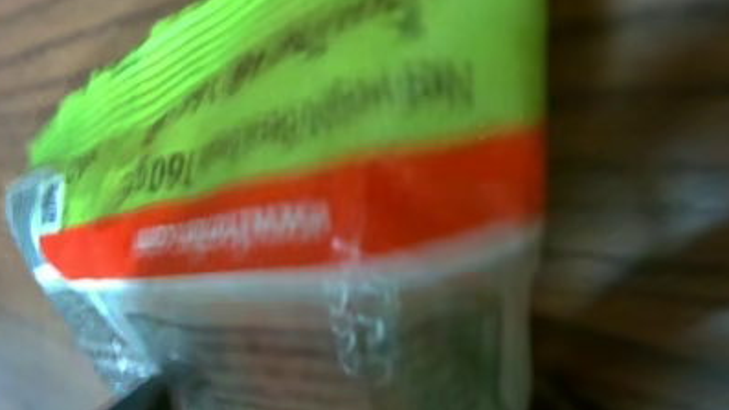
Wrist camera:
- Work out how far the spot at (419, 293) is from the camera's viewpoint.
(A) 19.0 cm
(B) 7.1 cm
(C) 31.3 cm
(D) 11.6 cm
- (B) 7.1 cm
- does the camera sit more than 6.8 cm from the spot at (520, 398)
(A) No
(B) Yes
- (B) Yes
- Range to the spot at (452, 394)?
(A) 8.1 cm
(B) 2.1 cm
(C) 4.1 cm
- (A) 8.1 cm
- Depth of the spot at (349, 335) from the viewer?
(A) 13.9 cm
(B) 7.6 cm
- (B) 7.6 cm
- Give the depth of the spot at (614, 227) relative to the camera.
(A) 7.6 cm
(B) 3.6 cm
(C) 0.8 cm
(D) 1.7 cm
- (A) 7.6 cm
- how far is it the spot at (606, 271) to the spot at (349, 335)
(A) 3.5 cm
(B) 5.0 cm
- (A) 3.5 cm
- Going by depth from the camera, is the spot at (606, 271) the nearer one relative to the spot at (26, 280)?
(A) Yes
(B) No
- (A) Yes
